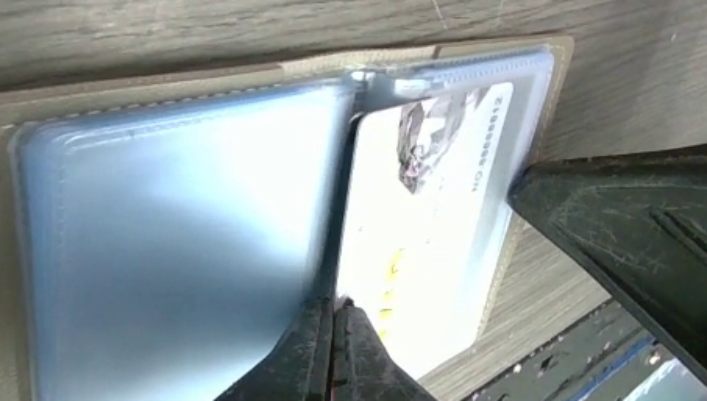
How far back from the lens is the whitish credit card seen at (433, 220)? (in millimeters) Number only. 166
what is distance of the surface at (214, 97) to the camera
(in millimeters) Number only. 114
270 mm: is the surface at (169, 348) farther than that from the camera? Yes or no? no
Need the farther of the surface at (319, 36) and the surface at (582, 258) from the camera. surface at (582, 258)
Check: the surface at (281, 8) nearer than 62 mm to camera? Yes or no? no
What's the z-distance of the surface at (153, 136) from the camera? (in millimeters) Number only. 107
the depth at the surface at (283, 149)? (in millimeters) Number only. 126
